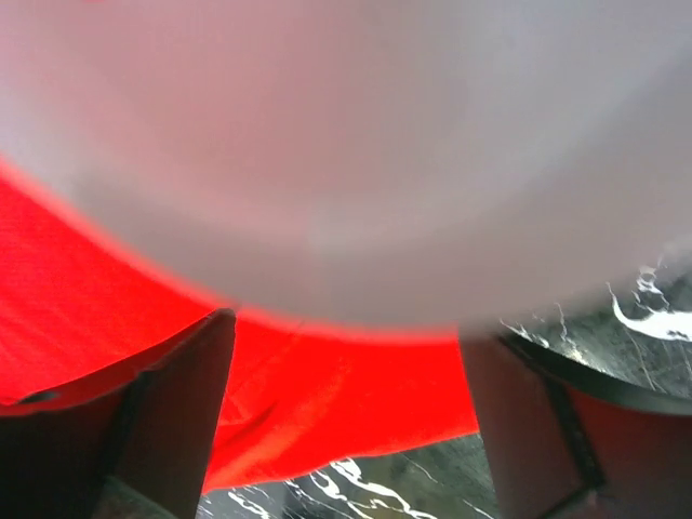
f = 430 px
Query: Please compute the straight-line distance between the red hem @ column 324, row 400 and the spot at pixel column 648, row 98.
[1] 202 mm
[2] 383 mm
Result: [1] 202 mm
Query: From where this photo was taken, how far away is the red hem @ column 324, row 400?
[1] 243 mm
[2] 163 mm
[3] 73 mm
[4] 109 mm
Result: [1] 243 mm
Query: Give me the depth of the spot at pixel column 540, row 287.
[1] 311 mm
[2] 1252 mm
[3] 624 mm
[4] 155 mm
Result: [4] 155 mm
